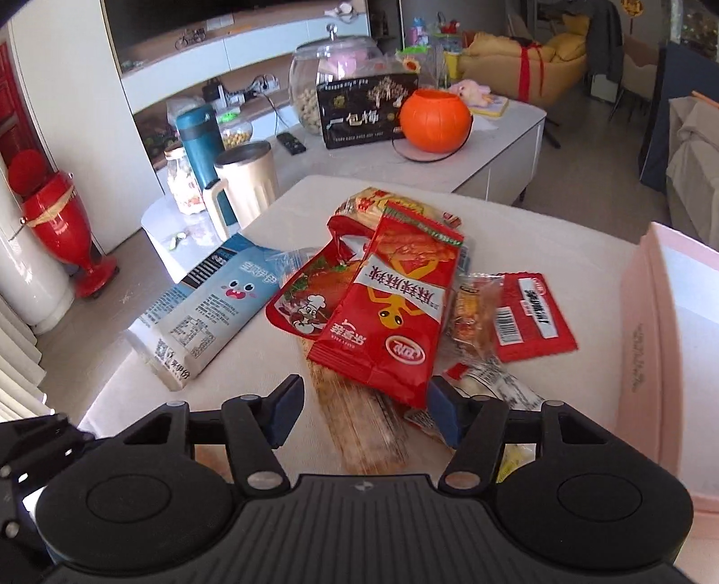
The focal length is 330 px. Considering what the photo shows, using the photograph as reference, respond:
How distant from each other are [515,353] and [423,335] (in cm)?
6.6

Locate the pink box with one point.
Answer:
(665, 350)

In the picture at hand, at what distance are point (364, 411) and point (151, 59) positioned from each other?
72.11 inches

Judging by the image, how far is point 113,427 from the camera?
0.182 meters

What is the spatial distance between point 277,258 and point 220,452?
156 mm

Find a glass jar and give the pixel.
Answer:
(331,77)

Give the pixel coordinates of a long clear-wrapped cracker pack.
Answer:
(360,426)

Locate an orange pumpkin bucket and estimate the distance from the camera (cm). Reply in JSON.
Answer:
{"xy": [435, 120], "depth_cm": 57.6}

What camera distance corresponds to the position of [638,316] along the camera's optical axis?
0.553 ft

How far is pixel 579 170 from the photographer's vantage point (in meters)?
1.388

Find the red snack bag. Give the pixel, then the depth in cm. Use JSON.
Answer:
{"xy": [396, 309], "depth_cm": 17.8}

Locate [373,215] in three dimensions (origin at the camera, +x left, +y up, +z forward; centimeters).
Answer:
(-0.7, 7.4, 28.0)

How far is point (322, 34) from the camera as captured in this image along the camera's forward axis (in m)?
1.600

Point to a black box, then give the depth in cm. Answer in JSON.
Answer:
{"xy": [367, 117], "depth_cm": 67.9}

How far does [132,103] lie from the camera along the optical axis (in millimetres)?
1074

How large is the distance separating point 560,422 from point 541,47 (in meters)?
1.970

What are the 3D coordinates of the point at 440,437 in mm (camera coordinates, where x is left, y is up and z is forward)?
(-40, -72, 165)

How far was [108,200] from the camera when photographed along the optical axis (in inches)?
46.75

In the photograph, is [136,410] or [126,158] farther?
[126,158]

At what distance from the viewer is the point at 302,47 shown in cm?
64.9

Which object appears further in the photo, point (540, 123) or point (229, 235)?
point (540, 123)

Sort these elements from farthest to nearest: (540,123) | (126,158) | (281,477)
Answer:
(126,158)
(540,123)
(281,477)

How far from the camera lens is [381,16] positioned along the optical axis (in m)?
1.871
